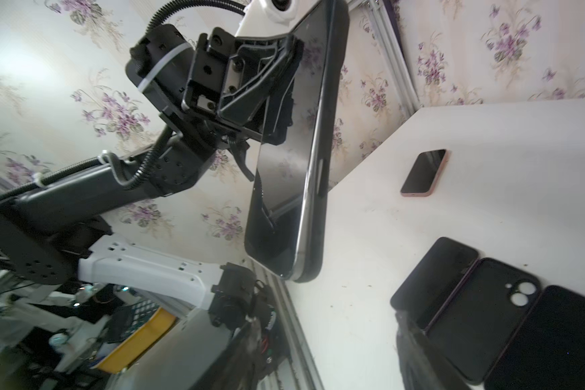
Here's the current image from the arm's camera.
I need to move sideways to line up with the black phone case @ <471, 332>, and the move is 183 mm to the right.
In the camera picture, the jaws need to travel toward the black phone case @ <471, 332> by going down.
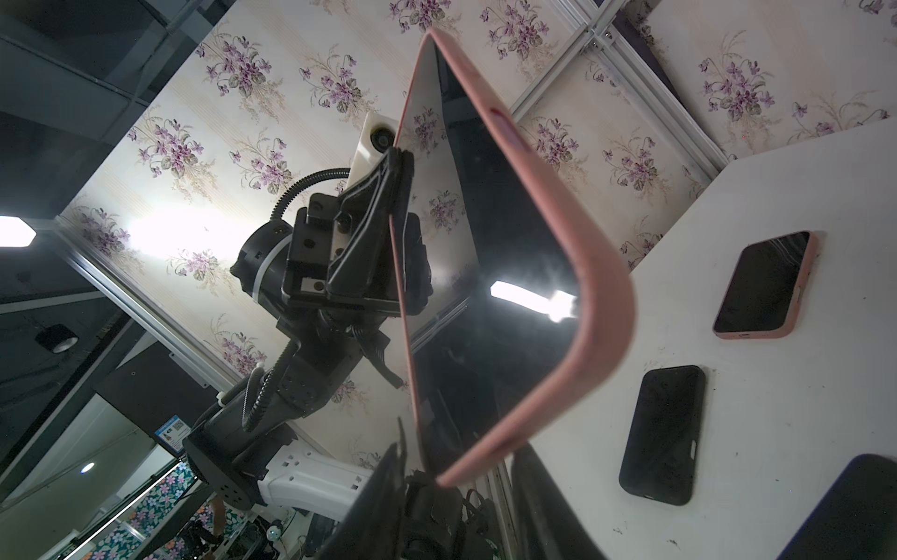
I need to move sideways to line up with the salmon-pink soft case @ <556, 195>, and the move is 18 mm to the right.
In the camera picture, the jaws need to travel toward the salmon-pink soft case @ <556, 195> by going up.
